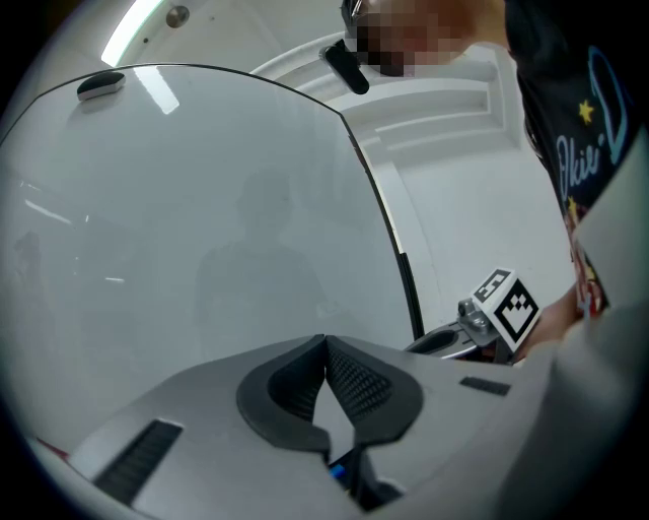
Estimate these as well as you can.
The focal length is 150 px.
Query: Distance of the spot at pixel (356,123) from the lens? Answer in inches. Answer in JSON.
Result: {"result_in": 29.6}
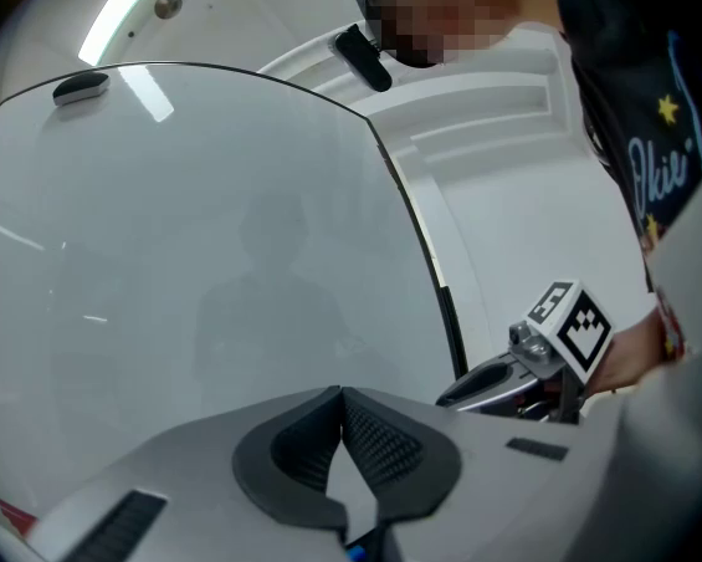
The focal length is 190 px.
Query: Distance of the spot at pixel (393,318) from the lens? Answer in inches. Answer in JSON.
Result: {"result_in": 10.0}
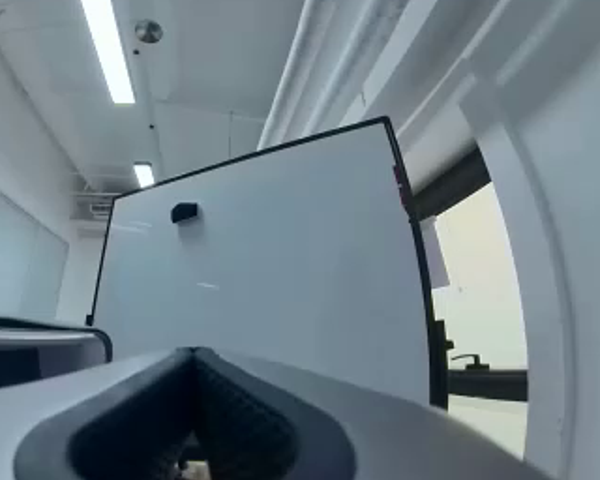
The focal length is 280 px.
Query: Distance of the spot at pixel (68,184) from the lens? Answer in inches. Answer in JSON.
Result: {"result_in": 127.8}
